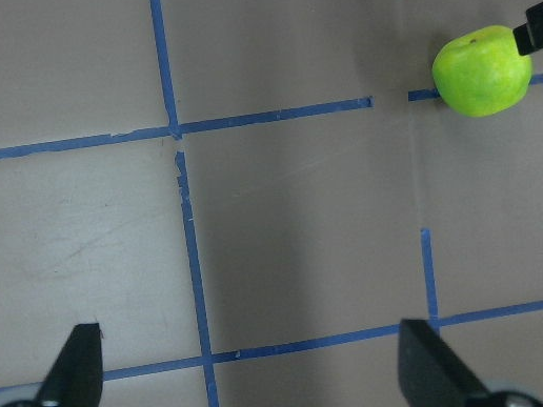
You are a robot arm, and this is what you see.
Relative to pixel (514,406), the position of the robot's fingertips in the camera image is higher.
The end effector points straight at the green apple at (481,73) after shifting 222 mm right and 100 mm up.
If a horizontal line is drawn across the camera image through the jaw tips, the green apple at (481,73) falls above it.
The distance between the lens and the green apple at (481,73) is 424 mm.
